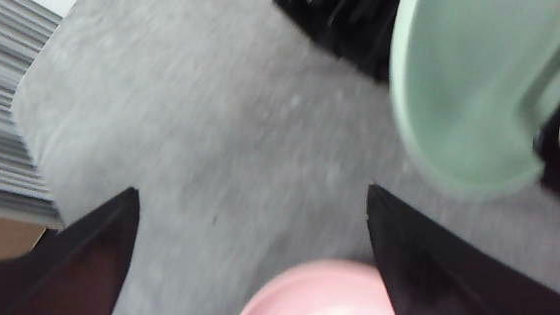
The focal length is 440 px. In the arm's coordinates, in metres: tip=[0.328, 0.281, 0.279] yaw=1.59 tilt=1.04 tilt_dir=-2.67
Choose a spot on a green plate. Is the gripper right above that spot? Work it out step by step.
Green plate: at (471, 55)
Where the gripper would land: (468, 290)
Error right in the image: about 0.050 m
Error up in the image: about 0.103 m
Image right, in the arm's axes = (cos(yaw), sin(yaw)) = (cos(1.59), sin(1.59)) = (-0.019, 1.000)
Image up, in the arm's axes = (-sin(yaw), cos(yaw)) = (-1.000, -0.019)
Move = error right * image right + error up * image up = 0.050 * (-0.019, 1.000) + 0.103 * (-1.000, -0.019) = (-0.104, 0.048) m
Goal = tip + move = (0.328, 0.281) + (-0.104, 0.048) = (0.224, 0.329) m
Length of the move = sqrt((-0.104)^2 + 0.048^2) = 0.115 m
Lined up (within 0.02 m)? 0.115 >= 0.02, so no
